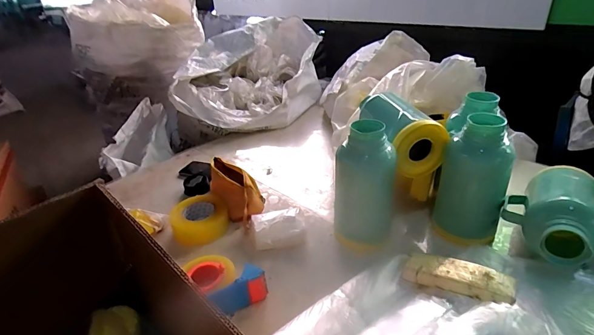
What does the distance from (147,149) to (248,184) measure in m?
0.556

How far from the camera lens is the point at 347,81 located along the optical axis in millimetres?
1185

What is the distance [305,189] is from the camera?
97.1cm

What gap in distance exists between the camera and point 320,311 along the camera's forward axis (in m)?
0.573

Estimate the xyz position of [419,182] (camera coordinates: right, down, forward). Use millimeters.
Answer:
(289, 37, 823)

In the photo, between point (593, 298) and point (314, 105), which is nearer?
point (593, 298)

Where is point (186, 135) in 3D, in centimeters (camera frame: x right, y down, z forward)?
(-47.0, -13.6, 148.5)

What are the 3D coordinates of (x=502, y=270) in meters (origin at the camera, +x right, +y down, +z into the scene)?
(0.357, 0.180, 0.605)

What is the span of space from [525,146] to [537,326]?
0.694 metres

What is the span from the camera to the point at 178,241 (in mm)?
817

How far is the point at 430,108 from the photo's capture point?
1143 mm

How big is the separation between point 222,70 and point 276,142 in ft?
1.381

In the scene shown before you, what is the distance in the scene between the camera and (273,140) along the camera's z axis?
133.9 centimetres

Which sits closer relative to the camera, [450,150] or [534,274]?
[534,274]

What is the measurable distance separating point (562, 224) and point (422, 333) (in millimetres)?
322

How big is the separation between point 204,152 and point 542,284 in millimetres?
1021

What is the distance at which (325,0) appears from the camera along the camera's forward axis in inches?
85.26

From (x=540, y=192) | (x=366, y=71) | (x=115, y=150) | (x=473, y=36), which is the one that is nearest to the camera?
(x=540, y=192)

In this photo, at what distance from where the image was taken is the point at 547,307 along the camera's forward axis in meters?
0.551

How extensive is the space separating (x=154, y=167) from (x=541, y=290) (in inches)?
41.43

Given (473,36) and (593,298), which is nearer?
(593,298)

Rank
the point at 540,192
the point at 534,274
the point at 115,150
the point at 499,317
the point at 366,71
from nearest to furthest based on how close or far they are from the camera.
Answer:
the point at 499,317 < the point at 534,274 < the point at 540,192 < the point at 115,150 < the point at 366,71

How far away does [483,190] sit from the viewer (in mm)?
699
